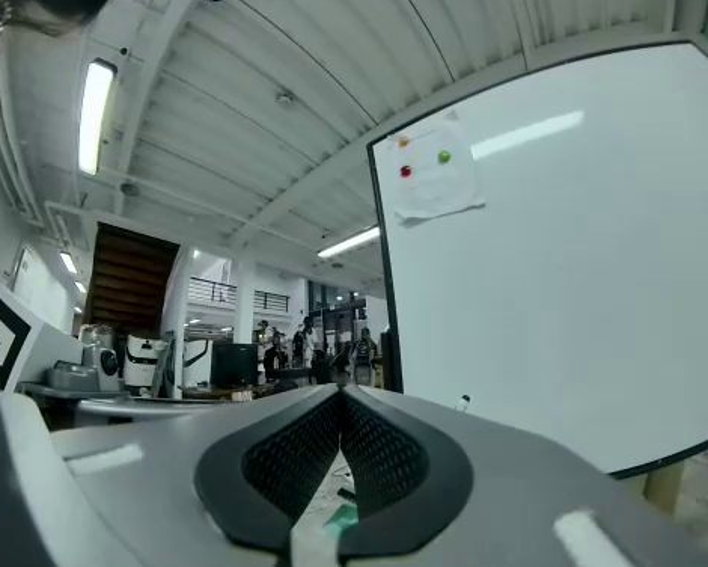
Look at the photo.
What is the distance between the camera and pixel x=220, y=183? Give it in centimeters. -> 202.7
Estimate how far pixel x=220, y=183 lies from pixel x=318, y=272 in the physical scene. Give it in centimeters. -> 193.8
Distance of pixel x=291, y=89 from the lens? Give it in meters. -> 1.273
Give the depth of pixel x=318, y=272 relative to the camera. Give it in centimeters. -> 356.5
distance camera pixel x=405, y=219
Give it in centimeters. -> 48.9
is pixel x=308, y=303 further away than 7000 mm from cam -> No
